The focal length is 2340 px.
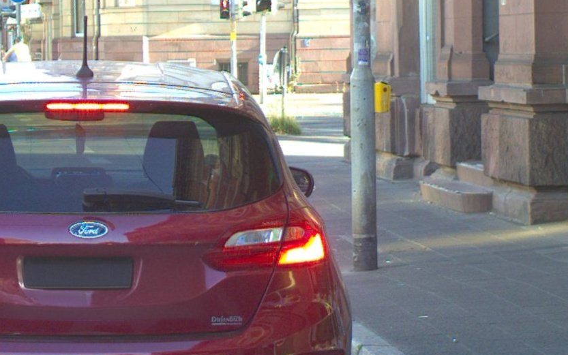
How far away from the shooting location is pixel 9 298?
6761 millimetres

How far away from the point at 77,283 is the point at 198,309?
0.37 m

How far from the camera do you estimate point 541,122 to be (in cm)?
1747

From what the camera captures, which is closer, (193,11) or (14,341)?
(14,341)

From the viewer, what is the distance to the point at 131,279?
6927 millimetres

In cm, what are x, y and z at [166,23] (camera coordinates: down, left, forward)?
(-430, 329, 6548)

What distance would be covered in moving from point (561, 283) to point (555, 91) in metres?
3.71

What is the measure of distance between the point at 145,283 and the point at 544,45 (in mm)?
11116

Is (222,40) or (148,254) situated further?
(222,40)

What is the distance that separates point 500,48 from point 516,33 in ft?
0.74

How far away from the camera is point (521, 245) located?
16458 millimetres

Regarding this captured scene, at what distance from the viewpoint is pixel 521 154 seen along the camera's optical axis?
18.3 meters

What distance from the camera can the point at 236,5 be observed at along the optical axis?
65469 mm

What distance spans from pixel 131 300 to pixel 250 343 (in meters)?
0.38

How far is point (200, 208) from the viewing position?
22.8ft

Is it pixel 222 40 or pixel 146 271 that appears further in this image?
pixel 222 40

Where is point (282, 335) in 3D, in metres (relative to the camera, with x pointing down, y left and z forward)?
(0.47, 0.00, 7.00)

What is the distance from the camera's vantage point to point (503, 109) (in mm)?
20158

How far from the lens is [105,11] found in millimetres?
71615

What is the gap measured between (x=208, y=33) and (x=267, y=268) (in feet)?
192

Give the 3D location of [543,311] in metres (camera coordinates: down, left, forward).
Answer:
(0.71, -1.38, 12.58)
